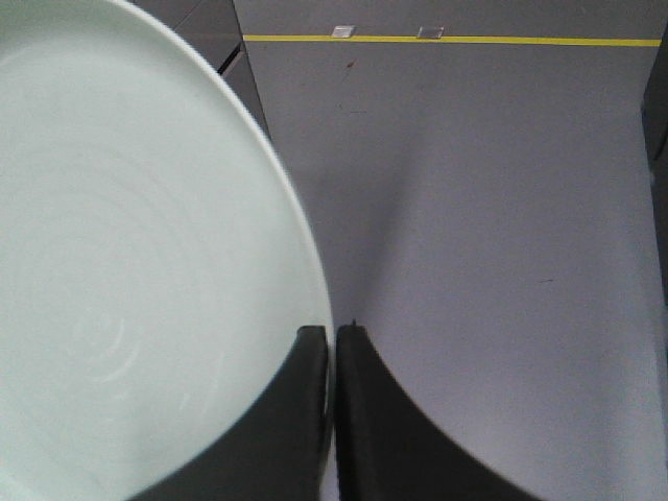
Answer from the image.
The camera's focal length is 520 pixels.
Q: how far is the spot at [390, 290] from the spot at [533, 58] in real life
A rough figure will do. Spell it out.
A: One hundred thirty-two centimetres.
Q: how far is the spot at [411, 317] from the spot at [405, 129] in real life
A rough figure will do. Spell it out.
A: Eighty-five centimetres.
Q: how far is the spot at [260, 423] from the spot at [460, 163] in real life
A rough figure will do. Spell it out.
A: One hundred eighty-one centimetres.
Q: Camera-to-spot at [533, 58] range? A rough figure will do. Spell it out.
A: Two hundred seventeen centimetres.
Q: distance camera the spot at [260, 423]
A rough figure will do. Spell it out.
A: Eight centimetres.
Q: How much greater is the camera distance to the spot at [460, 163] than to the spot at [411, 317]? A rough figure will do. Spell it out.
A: Thirty-nine centimetres.
